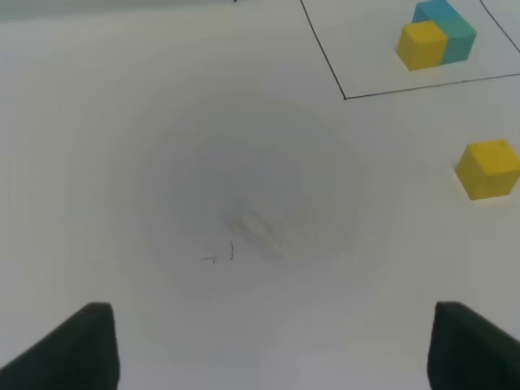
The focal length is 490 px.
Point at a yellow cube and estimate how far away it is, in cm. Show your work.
Location: (488, 169)
Edges: (484, 142), (492, 196)
Span in the image = sqrt((492 - 484)^2 + (196 - 142)^2) = 55 px
Actual span: about 5.3 cm
Depth = focal length * actual span / span in the image = 490 * 5.3 / 55 = 47.2 cm
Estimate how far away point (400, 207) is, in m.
0.47
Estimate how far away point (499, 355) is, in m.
0.09
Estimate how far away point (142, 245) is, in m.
0.44
